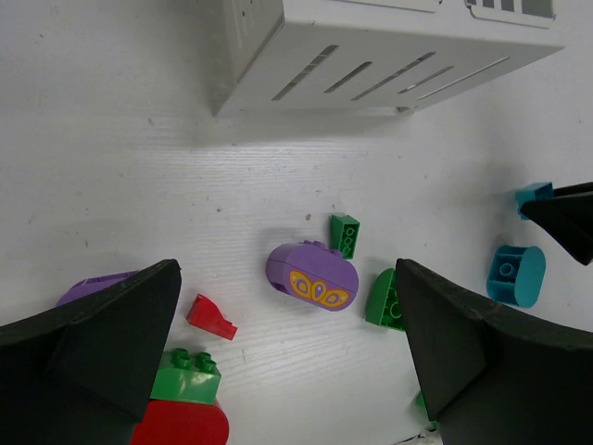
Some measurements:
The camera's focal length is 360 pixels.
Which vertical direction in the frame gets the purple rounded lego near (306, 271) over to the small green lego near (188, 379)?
down
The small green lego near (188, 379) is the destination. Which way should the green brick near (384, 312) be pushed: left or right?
left
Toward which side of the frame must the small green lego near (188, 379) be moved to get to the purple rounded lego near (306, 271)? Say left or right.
right
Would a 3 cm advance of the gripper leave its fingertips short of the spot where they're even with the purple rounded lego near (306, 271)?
yep
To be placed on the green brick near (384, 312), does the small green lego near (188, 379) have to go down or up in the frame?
up
